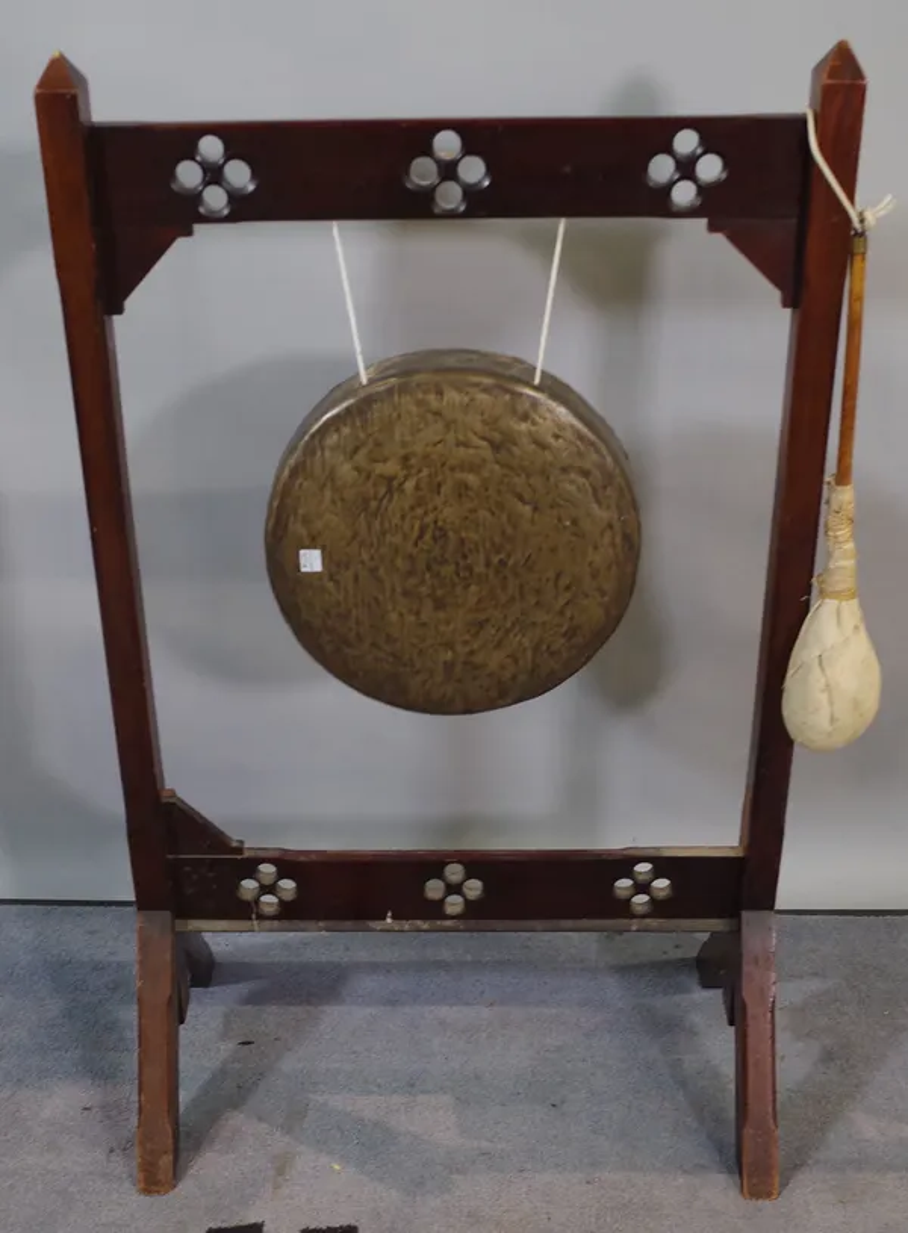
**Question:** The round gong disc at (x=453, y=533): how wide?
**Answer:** 1.3 feet

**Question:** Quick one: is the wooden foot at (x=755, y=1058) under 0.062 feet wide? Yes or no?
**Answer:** No

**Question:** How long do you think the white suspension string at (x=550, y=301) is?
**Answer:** 0.6 feet

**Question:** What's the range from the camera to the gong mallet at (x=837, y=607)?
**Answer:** 6.6 feet

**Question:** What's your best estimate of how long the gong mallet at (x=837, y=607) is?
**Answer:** 1.8 feet

